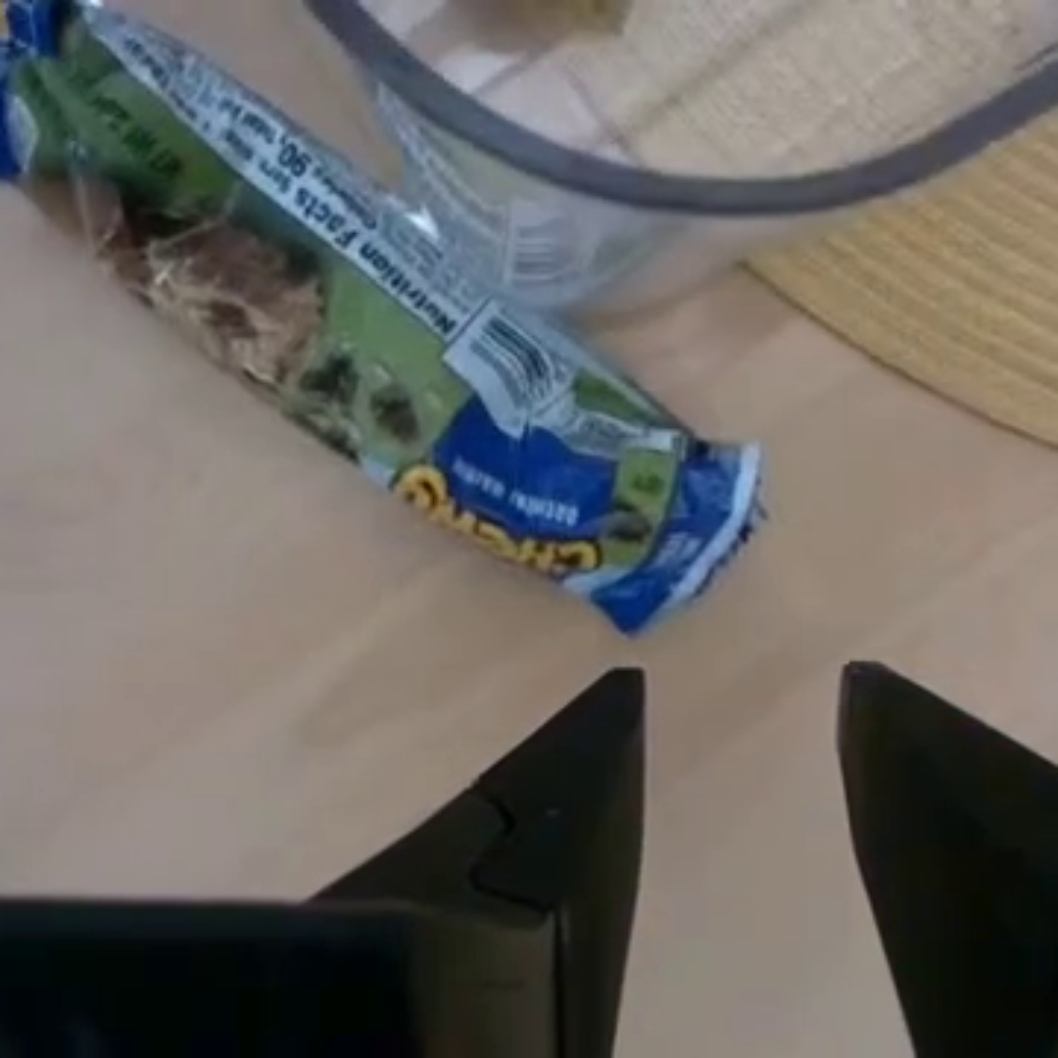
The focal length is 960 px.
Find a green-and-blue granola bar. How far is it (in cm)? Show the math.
Pixel: (357, 351)
Edge pixels: (272, 401), (411, 212)
Size in the image = √((411 − 272)² + (401 − 212)²) = 235 px
Real size ≈ 3.8 cm
Distance = focal length × real size / size in the image = 960 × 3.8 / 235 = 15.5 cm
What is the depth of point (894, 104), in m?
0.17
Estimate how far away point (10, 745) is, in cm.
15.8
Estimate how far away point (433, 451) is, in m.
0.14
